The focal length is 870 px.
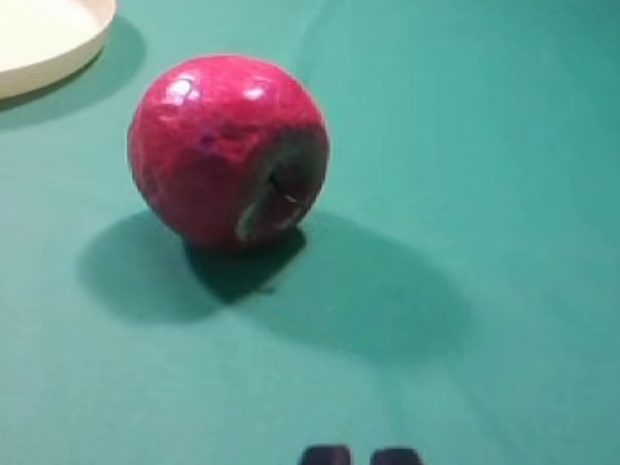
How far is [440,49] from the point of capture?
54.5cm

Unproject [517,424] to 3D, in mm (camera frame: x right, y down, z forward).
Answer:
(71, 66, 296)

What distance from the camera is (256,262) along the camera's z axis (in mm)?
368

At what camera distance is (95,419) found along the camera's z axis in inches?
11.65

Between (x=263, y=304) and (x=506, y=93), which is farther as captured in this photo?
(x=506, y=93)

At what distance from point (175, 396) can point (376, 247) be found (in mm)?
116

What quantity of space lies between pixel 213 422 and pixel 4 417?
69 millimetres

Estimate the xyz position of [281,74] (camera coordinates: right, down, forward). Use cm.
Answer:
(-1.1, -6.0, 33.7)

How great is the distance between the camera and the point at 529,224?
0.39 m

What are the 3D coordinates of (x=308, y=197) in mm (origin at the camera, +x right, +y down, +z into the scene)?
(-1, -14, 352)

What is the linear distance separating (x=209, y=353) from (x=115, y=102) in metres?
0.20

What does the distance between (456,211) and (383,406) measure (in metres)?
0.13

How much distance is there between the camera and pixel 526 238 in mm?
383

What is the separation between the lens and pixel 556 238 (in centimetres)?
38.3

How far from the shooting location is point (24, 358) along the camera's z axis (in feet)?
1.05

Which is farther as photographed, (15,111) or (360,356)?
(15,111)

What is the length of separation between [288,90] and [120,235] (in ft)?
0.34

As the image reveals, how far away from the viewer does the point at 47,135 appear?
1.471 ft

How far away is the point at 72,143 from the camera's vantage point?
44.3 centimetres

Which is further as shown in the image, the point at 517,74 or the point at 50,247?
the point at 517,74
